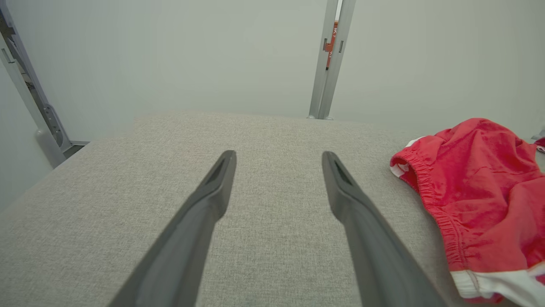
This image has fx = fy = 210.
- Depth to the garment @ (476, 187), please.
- 0.224 metres
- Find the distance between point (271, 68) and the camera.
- 0.691 metres
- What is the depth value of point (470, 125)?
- 0.294 metres
